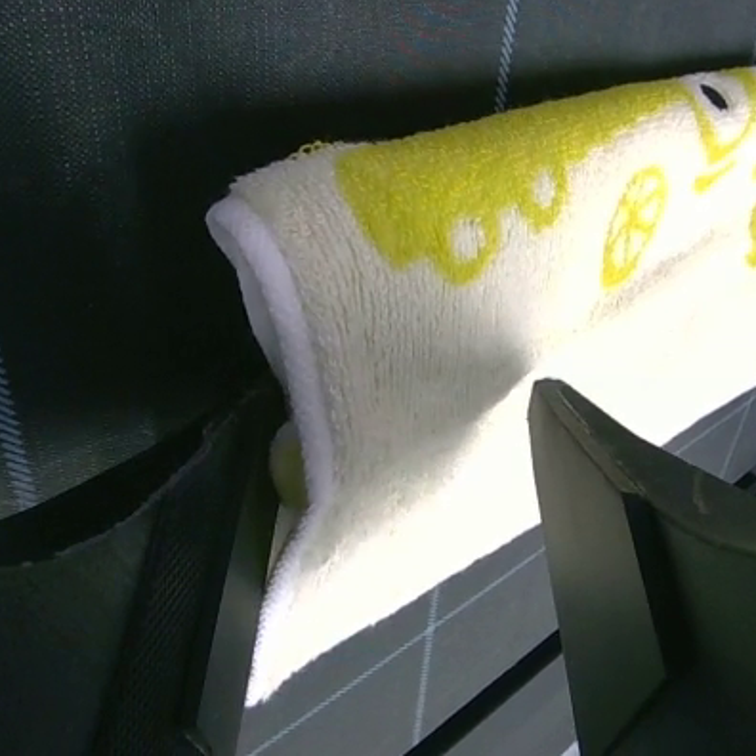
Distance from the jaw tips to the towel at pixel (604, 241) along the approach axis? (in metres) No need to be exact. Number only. 0.03
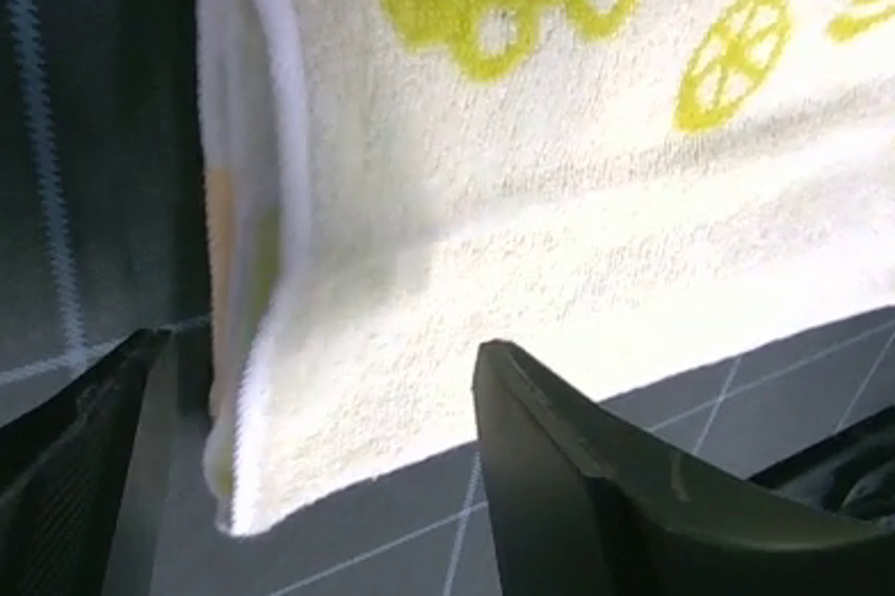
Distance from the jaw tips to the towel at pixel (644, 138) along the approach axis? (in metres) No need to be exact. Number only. 0.04
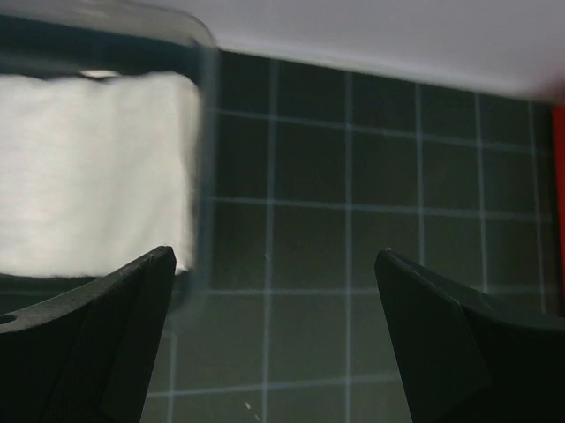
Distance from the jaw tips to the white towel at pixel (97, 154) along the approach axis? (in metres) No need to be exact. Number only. 0.18
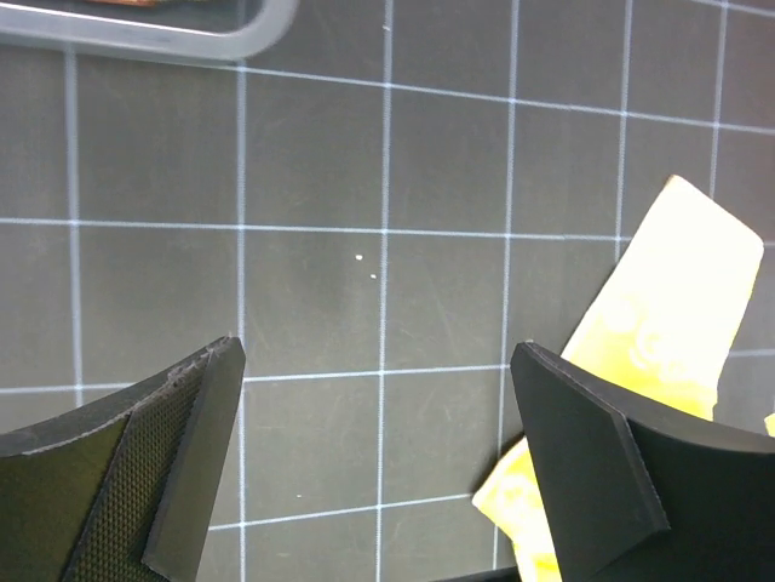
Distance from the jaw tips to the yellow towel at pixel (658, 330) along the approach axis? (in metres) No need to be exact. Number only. 0.16
